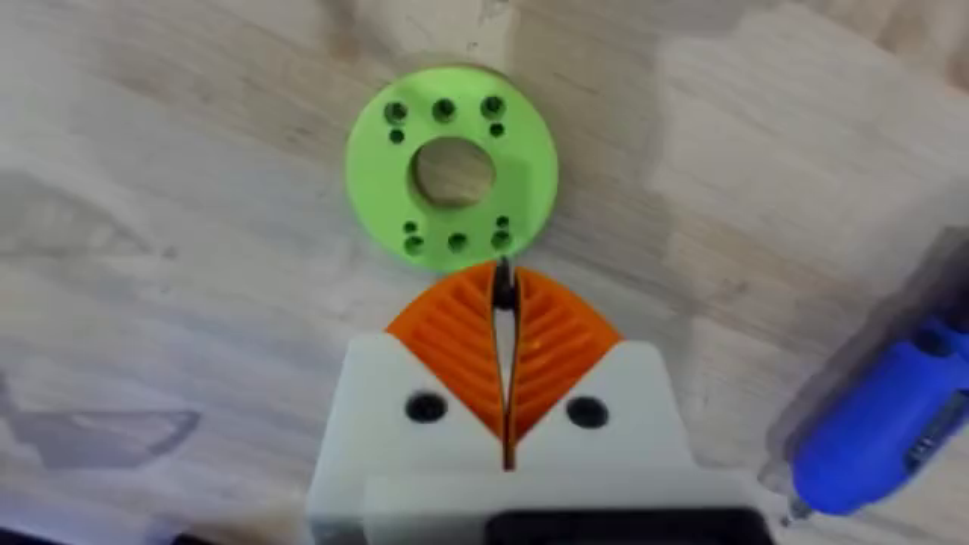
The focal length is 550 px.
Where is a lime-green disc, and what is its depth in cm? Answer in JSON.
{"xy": [451, 100], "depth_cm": 22.1}
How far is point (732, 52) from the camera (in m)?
0.23
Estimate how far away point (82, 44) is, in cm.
22.5
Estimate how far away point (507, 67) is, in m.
0.23
